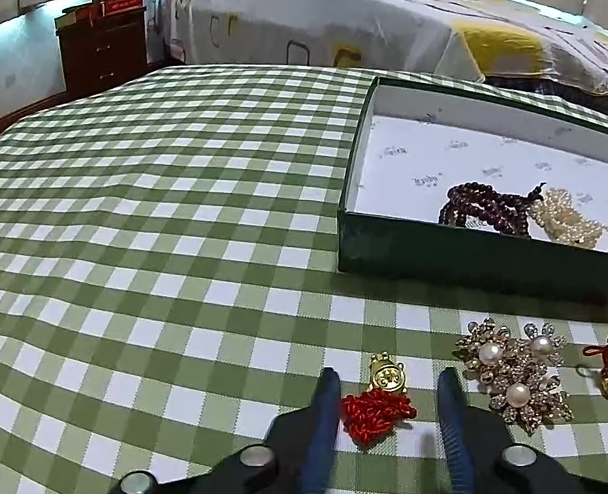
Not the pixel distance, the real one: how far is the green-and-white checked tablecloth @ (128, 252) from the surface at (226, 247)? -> 5.7cm.
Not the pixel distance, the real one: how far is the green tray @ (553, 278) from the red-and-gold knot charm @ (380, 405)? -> 10.6cm.
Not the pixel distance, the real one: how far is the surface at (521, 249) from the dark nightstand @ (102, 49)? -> 212.6cm.
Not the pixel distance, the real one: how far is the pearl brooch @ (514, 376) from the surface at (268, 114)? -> 29.1cm.
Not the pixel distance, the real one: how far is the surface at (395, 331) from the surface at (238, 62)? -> 112.5cm.
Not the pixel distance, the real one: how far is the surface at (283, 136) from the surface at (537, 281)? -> 21.5cm.
